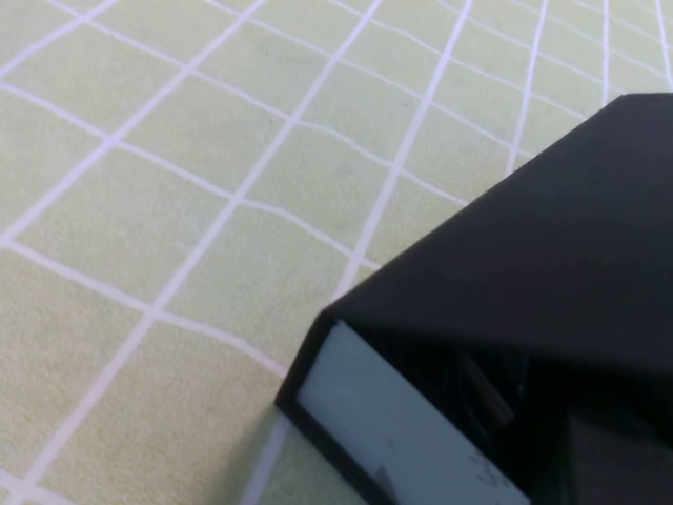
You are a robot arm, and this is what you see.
From the camera's viewpoint, the closer of the spot at (203, 193) and the spot at (46, 310) is the spot at (46, 310).
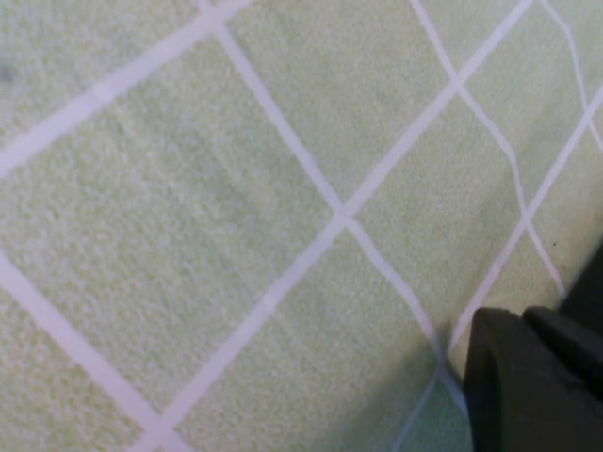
From the camera's viewpoint, the closer of the spot at (35, 388) and the spot at (430, 430) is the spot at (35, 388).
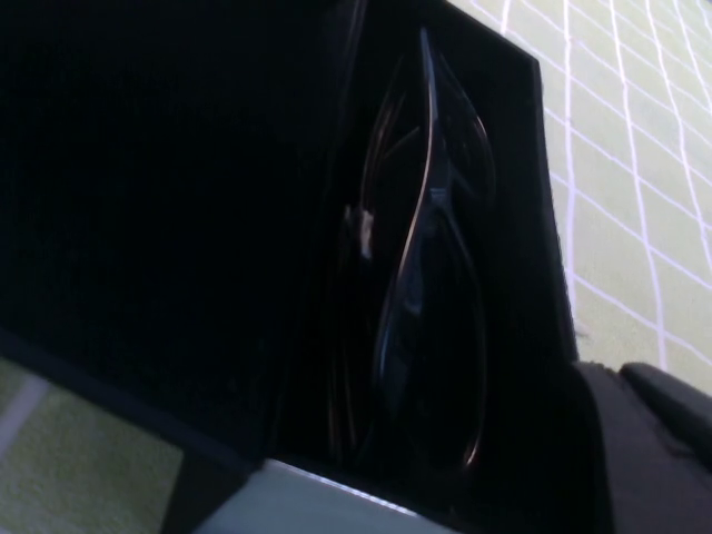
From the camera's viewpoint, the closer of the spot at (666, 335) and the spot at (541, 477) is the spot at (541, 477).
